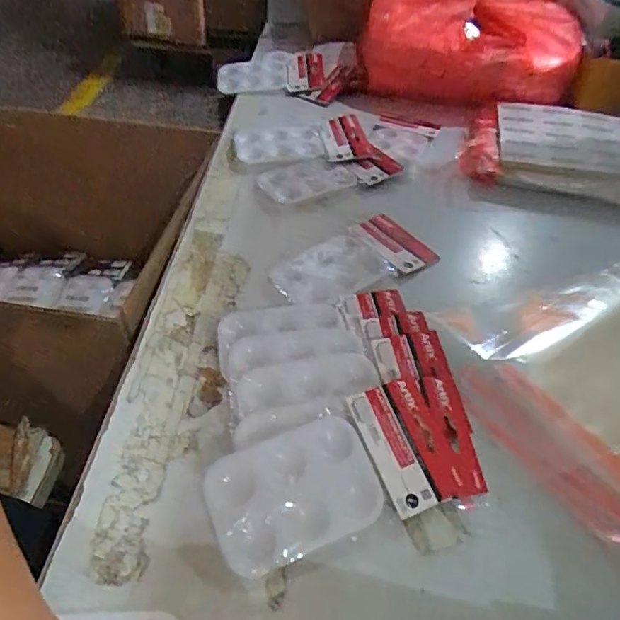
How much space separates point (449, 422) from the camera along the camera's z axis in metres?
0.432

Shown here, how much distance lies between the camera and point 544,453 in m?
0.431

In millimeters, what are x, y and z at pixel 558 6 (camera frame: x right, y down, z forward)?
(378, -462, 785)

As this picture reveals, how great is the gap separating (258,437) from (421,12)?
0.705 m

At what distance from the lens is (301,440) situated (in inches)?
15.74

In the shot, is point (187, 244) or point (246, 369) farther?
point (187, 244)

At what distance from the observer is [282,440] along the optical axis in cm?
39.9

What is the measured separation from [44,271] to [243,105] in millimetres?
472

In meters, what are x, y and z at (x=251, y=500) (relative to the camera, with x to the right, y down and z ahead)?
(-0.043, 0.139, 0.377)

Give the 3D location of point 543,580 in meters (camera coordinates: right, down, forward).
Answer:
(0.165, 0.192, 0.365)

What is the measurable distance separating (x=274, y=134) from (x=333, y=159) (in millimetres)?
105

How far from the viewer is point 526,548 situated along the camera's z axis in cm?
38.2

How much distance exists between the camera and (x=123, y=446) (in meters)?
0.424

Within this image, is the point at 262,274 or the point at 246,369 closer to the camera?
the point at 246,369

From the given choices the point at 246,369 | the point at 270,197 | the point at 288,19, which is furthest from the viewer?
the point at 288,19

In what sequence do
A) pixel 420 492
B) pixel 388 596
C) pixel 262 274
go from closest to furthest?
pixel 388 596 < pixel 420 492 < pixel 262 274

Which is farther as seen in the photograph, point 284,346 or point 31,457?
point 31,457

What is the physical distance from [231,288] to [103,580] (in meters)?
0.298

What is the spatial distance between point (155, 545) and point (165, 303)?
25.1cm

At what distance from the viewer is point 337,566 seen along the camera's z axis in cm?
36.5

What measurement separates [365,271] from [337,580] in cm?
31.7

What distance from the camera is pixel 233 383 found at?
1.478 ft

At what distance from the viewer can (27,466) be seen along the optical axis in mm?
583
